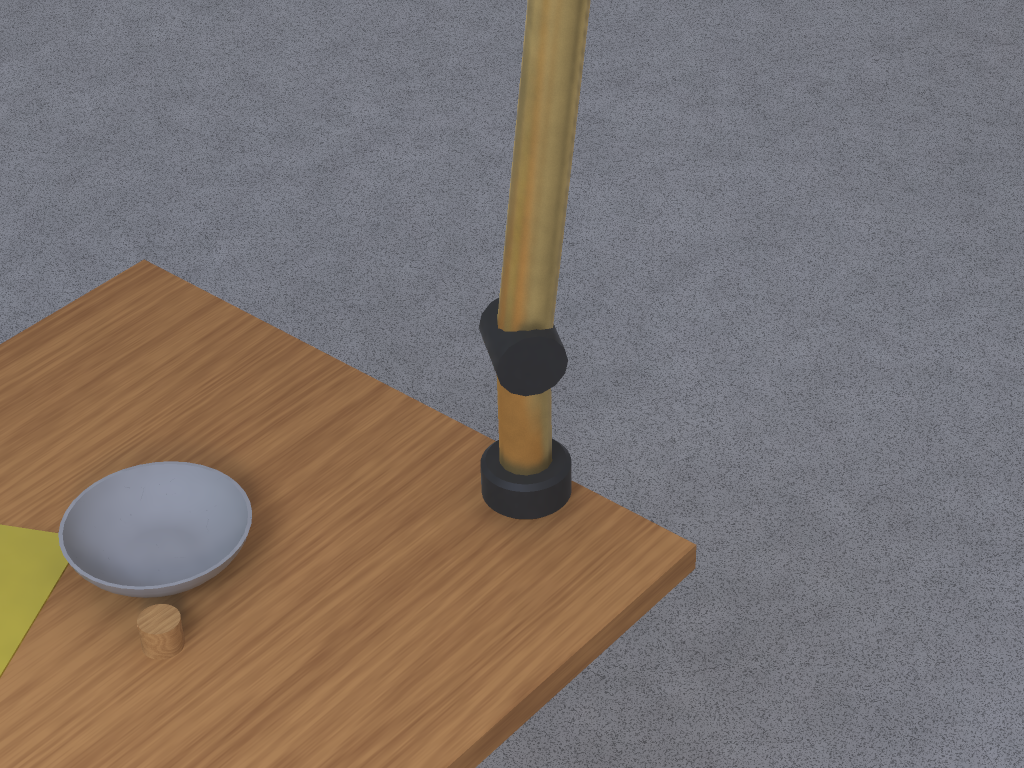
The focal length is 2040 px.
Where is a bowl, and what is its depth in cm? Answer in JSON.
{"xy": [155, 528], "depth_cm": 153.1}
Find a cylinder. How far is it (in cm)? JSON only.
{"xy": [161, 631], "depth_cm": 141.4}
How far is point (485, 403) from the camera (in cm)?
273.0
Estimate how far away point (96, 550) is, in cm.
150.6
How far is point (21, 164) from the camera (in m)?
3.25
